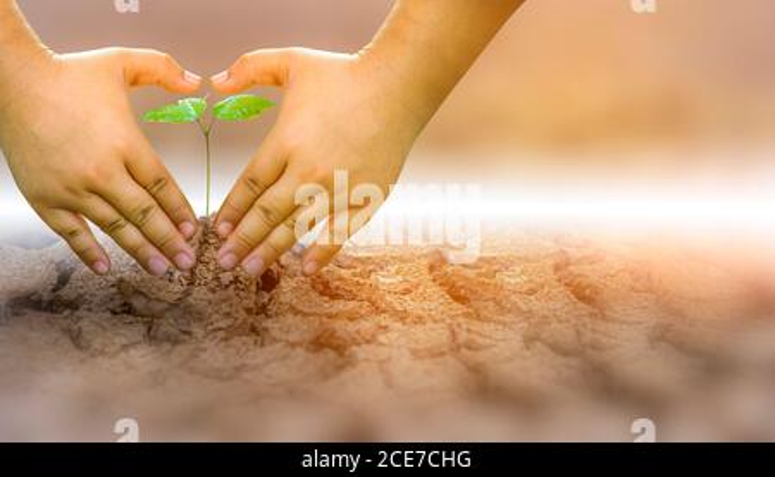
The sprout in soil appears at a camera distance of 747 mm.
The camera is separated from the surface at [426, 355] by 727 mm.
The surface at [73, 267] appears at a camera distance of 801 mm.
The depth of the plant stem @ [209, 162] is 810 mm.
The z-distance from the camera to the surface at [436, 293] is 786 mm.
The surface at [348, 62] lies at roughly 761 mm from the camera.
